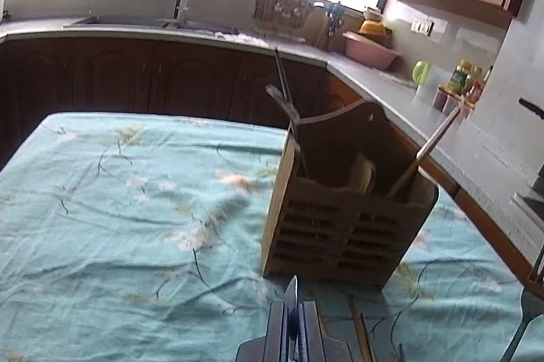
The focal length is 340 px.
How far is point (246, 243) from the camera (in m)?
0.375
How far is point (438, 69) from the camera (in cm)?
115.9
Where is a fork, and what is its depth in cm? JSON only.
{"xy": [537, 296], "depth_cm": 16.8}
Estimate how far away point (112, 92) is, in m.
1.172
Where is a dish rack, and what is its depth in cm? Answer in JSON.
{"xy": [329, 226], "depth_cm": 31.5}
